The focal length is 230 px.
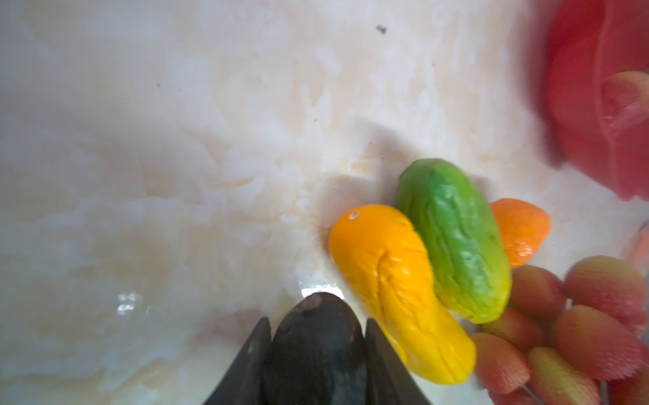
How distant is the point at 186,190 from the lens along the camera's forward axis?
103 mm

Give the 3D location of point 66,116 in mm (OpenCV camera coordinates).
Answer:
(-93, -30, 85)

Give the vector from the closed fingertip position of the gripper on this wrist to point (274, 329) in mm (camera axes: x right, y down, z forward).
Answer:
(-23, 15, 31)

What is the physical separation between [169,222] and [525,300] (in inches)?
10.25

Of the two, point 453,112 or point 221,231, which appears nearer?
point 221,231

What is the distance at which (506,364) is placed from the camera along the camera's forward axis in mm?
164

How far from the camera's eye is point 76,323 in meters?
0.090

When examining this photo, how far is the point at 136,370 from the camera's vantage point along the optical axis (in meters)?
0.100

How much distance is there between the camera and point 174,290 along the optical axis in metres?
0.104

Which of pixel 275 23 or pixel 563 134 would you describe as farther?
pixel 563 134

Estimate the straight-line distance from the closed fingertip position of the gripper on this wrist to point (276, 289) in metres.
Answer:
0.037

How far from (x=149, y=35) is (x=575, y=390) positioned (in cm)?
30.2

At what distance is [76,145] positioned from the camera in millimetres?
86

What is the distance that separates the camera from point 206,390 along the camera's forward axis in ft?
0.370

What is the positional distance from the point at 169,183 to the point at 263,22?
85 millimetres

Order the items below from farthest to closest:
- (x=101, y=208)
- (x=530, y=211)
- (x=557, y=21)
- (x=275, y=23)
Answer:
(x=557, y=21)
(x=530, y=211)
(x=275, y=23)
(x=101, y=208)

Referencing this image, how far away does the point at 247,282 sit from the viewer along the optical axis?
117 mm

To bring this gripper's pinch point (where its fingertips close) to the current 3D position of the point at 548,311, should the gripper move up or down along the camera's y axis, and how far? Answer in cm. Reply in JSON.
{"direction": "down", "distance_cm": 2.9}

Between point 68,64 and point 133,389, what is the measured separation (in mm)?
127

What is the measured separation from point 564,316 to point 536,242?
58mm

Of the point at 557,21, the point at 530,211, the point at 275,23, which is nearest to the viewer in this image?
the point at 275,23

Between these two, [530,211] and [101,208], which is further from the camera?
[530,211]

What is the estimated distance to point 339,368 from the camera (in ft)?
0.247

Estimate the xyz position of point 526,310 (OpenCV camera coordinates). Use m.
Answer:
(0.173, 0.084, 0.187)

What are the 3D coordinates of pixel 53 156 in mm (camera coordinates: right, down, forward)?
(-98, -16, 84)

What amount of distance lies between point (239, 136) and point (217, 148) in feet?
0.037

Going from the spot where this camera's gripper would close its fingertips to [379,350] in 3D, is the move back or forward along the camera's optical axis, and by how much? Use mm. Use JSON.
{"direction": "back", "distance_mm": 20}
